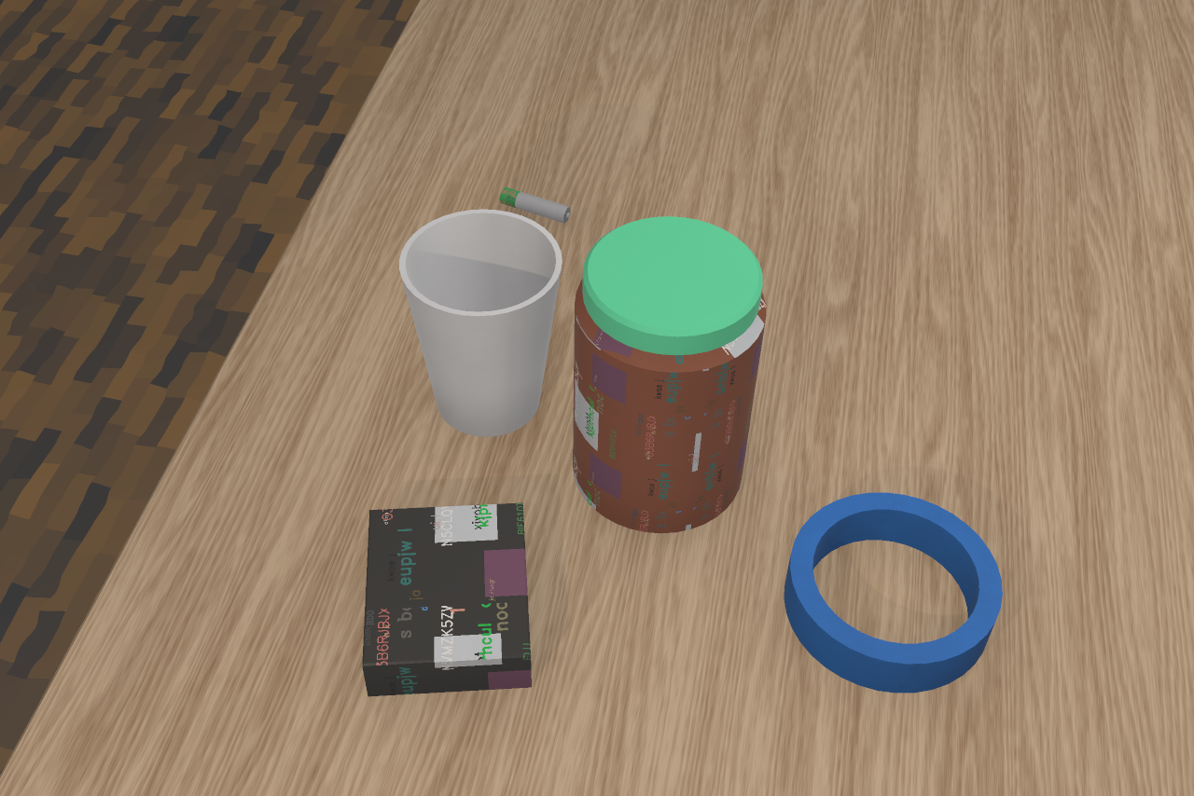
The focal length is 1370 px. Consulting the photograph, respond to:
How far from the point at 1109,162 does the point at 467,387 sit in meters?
0.473

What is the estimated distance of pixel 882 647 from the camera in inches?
23.77

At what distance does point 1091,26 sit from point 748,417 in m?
0.542

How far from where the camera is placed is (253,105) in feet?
8.240

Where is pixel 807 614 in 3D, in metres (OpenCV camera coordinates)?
(0.094, 0.097, 0.616)

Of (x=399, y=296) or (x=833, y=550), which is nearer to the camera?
(x=833, y=550)

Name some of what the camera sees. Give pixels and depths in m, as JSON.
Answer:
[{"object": "jar", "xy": [665, 372], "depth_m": 0.587}, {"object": "battery", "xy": [534, 205], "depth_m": 0.836}]

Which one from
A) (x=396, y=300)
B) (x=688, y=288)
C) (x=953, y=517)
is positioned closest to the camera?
(x=688, y=288)

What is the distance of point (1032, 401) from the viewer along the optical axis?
742 millimetres

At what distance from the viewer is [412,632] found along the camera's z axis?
0.602 metres

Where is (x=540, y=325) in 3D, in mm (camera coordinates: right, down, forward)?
(-27, -35, 666)

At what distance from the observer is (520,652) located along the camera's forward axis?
1.954 feet

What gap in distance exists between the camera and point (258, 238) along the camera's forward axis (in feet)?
7.400

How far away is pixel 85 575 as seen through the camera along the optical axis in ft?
5.854

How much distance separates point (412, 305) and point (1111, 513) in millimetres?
363

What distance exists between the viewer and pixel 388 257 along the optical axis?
813 mm

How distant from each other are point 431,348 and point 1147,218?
0.468 m

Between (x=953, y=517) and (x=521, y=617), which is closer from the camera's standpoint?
(x=521, y=617)
